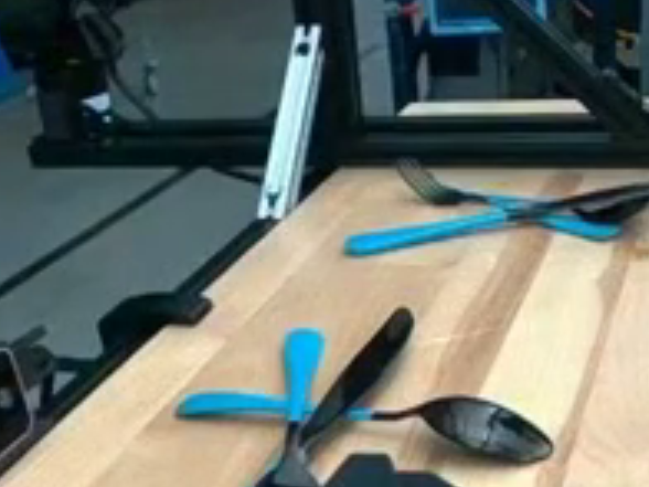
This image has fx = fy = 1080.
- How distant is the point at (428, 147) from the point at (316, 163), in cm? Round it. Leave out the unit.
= 8
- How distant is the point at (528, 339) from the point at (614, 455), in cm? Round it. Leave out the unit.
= 11
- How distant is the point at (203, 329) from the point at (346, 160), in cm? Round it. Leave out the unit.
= 29
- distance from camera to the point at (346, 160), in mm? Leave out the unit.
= 820
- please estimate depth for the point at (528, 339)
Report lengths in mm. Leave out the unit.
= 514
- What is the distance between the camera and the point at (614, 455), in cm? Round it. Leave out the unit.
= 41
